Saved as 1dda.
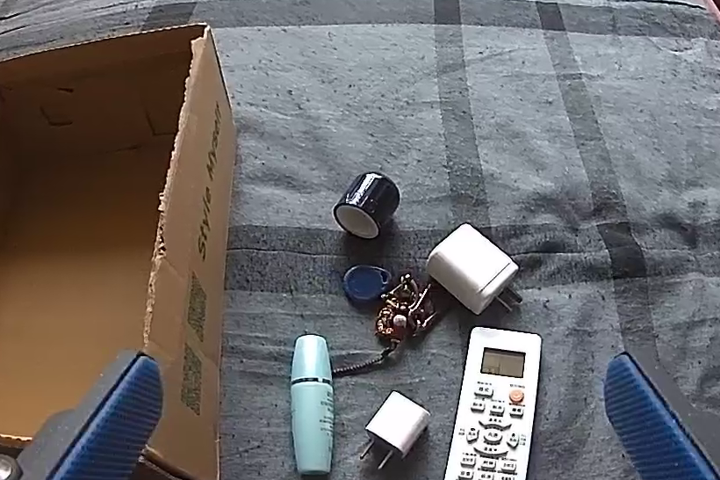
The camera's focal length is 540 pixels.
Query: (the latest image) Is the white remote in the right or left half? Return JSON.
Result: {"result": "right"}
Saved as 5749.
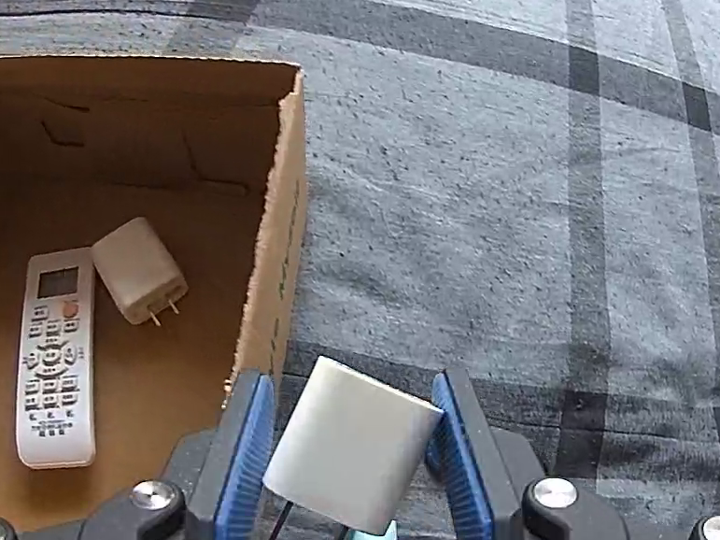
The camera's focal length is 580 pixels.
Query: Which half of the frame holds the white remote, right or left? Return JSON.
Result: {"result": "left"}
